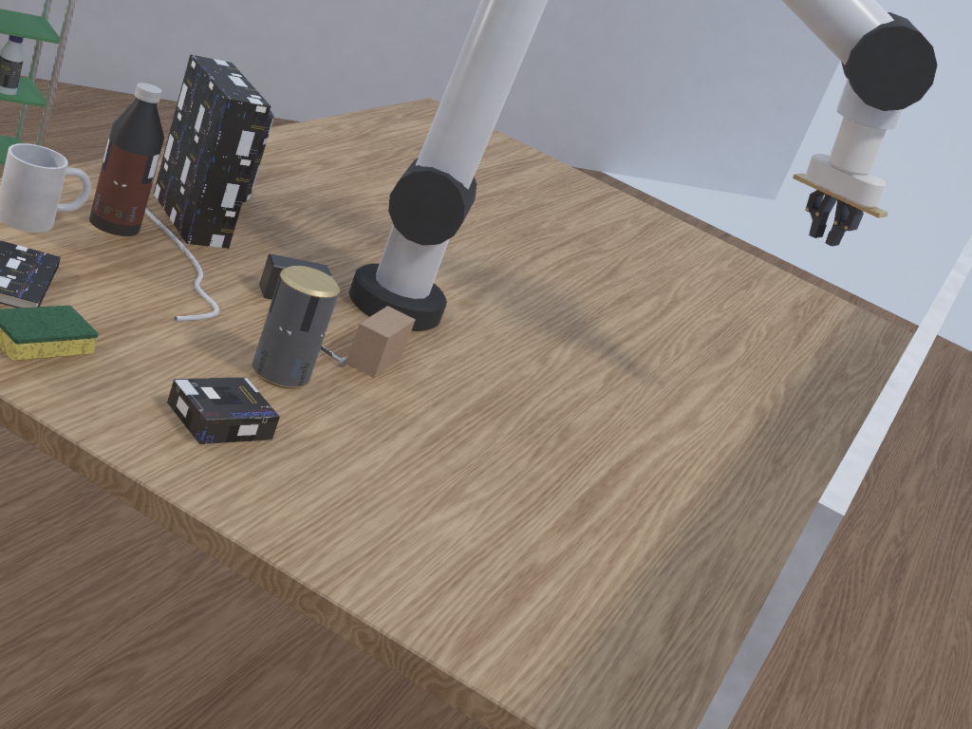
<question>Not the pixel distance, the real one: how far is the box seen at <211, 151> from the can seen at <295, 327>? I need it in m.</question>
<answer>Approximately 0.3 metres.</answer>
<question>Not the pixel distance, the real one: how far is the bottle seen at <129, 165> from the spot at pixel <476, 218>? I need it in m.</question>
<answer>Approximately 0.7 metres.</answer>
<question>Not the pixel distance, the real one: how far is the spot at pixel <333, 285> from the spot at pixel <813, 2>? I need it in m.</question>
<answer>Approximately 0.6 metres.</answer>
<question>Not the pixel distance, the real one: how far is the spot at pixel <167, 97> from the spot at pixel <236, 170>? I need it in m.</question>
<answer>Approximately 3.3 metres.</answer>
